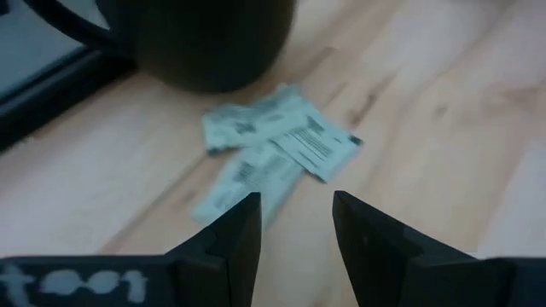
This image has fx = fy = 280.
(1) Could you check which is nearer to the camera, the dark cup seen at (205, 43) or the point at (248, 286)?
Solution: the point at (248, 286)
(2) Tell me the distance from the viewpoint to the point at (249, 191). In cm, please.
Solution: around 13.5cm
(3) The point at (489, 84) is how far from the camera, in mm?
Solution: around 167mm
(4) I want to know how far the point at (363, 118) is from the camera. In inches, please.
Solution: around 6.2in
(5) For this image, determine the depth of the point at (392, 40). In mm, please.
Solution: around 193mm
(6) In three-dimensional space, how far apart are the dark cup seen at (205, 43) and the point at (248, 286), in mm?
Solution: around 100mm
